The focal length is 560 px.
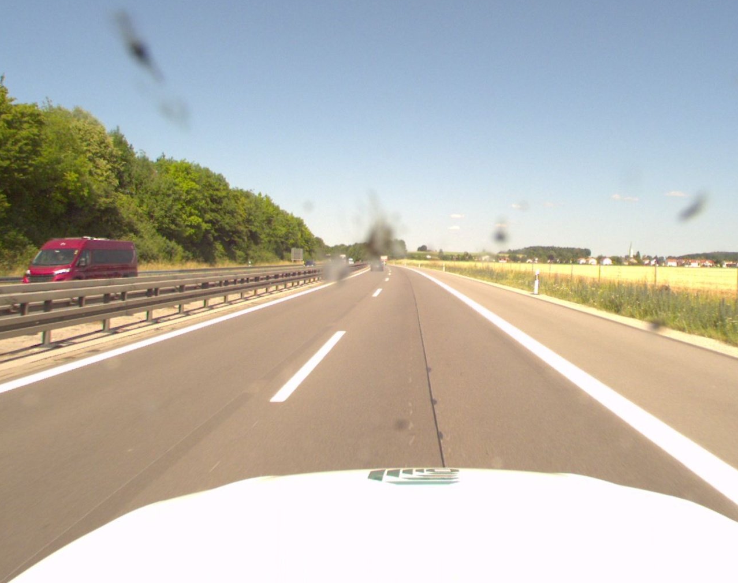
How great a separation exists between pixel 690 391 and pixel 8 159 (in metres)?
40.5

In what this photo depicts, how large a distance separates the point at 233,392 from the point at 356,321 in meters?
7.26

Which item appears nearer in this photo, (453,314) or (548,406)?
(548,406)

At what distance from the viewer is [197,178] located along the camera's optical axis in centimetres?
6487

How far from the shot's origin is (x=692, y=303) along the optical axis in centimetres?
1311

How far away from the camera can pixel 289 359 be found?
29.1 ft

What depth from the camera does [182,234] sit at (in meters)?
66.7

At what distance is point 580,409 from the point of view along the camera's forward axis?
18.6 ft

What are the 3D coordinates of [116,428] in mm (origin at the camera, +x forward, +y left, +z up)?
(5504, 2322, -1251)

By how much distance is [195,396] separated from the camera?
670 centimetres

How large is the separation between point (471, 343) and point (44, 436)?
21.8 feet

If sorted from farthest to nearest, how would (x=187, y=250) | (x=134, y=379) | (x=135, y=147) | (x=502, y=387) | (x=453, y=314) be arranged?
(x=187, y=250)
(x=135, y=147)
(x=453, y=314)
(x=134, y=379)
(x=502, y=387)

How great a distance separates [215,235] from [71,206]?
32.2m

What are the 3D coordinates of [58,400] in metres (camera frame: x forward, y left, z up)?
(6.60, 3.43, -1.19)

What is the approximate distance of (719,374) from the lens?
6.84 meters

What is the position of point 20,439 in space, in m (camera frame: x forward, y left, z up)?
(5.18, 3.00, -1.25)

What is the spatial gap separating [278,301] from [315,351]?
11902mm

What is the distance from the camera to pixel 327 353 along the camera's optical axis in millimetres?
9317

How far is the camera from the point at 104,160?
56.9 meters

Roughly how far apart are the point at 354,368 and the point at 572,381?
299 centimetres

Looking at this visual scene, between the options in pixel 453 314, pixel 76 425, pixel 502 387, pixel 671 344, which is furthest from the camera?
pixel 453 314

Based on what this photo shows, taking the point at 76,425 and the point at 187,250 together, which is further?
the point at 187,250
